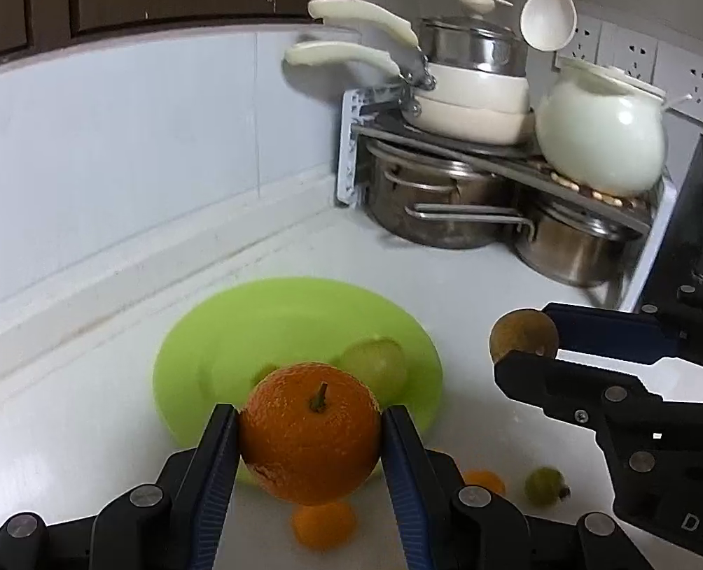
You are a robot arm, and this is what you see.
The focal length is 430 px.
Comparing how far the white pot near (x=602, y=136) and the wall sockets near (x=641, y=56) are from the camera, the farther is the wall sockets.
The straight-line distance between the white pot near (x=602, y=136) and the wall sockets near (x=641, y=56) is 24 centimetres.
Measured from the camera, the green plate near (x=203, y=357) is 32 centimetres away.
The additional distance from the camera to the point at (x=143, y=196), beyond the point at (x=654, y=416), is 28 centimetres.
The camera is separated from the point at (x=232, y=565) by 20 centimetres.
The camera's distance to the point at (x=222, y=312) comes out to 36 centimetres.
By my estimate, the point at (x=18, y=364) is 29 centimetres from the camera.
